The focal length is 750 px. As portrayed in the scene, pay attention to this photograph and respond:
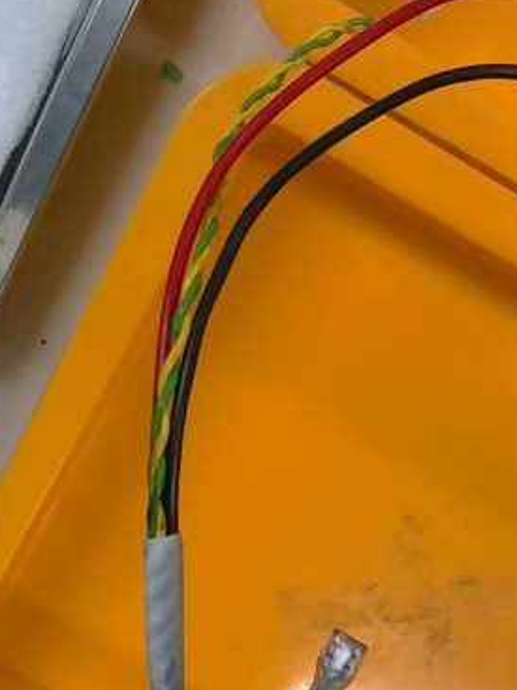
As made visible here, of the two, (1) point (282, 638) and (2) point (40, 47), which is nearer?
(2) point (40, 47)

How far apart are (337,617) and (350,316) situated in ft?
0.430

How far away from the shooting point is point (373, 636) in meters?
0.318

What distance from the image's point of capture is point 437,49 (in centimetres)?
25.5

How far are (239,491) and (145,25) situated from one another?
17.7cm

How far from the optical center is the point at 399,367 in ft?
0.935

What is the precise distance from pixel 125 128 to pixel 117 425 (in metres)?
0.114

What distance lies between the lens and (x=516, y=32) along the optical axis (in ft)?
0.830

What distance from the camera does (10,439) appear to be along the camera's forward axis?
30.0 cm

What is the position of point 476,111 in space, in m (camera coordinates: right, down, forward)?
(0.054, -0.058, 0.199)

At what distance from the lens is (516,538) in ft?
0.996

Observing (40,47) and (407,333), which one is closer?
(40,47)

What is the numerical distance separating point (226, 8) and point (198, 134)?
0.079 m

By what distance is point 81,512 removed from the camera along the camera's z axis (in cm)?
30.6

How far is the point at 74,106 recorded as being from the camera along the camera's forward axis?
9.24 inches

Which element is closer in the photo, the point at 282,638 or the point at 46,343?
the point at 46,343

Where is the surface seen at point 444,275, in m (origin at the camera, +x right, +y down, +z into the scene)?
(0.065, -0.024, 0.276)

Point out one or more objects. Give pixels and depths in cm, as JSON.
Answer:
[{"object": "yellow bin", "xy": [485, 360], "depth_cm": 28.4}]
